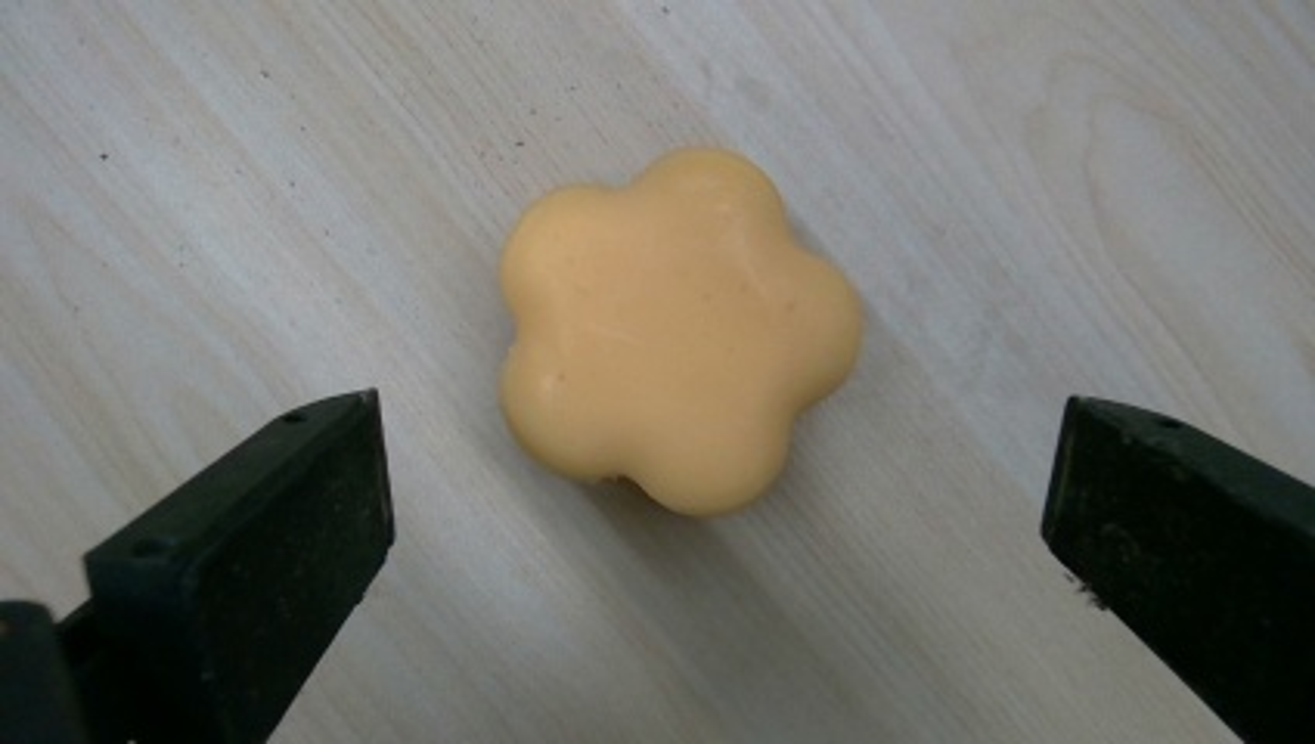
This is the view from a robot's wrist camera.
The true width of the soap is 57 mm.
